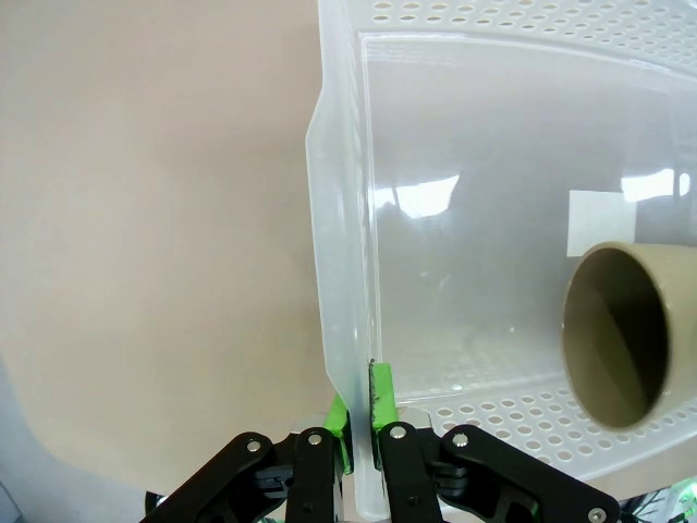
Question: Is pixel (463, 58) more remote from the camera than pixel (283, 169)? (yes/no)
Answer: No.

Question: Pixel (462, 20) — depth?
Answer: Approximately 6.7 inches.

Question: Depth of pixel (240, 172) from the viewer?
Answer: It's roughly 8.8 inches from the lens.

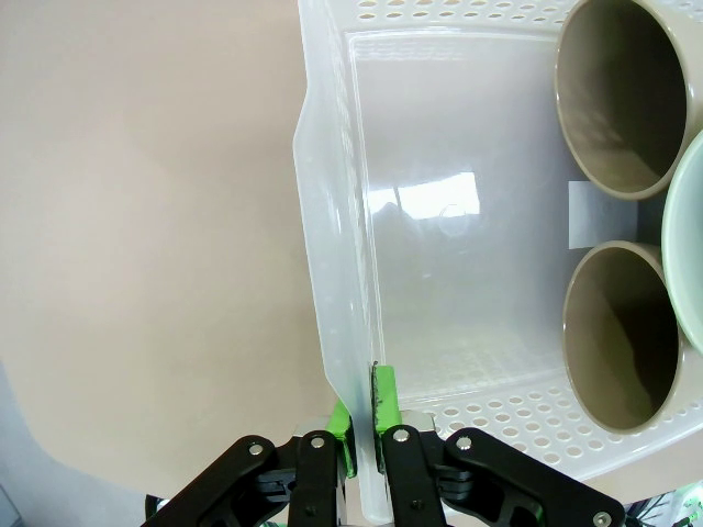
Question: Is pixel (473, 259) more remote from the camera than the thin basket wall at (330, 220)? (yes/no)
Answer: Yes.

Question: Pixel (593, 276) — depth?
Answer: Approximately 7.0 inches.

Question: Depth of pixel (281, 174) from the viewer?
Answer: It's roughly 8.7 inches from the lens.

